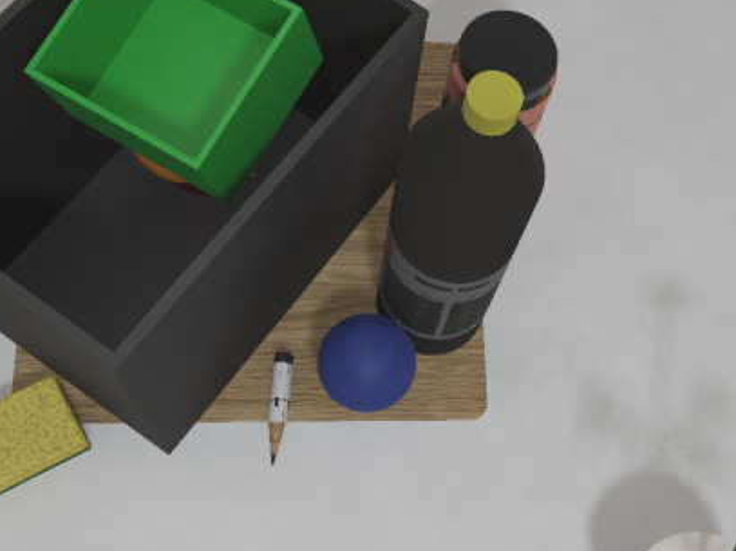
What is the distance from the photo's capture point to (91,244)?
81.8 cm

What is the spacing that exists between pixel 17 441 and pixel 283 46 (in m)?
0.343

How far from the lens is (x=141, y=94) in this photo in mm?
689

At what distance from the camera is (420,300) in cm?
70.0

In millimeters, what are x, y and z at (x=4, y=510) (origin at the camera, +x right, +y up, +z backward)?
(-260, -169, -741)

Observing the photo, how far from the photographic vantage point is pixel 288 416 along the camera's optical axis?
2.548 ft

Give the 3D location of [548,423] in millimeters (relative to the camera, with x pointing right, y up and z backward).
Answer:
(142, -117, -785)

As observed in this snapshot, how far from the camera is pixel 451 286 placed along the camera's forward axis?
2.173 feet

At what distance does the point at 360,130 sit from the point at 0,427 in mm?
332

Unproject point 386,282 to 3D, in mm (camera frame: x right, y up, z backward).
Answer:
(13, -5, -735)

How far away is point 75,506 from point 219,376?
14.0 cm

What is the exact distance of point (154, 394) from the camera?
2.108ft

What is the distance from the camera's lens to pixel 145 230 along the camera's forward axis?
0.825 metres

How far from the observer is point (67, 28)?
64.0 cm

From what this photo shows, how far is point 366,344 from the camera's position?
2.373 ft

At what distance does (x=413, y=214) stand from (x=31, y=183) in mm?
319
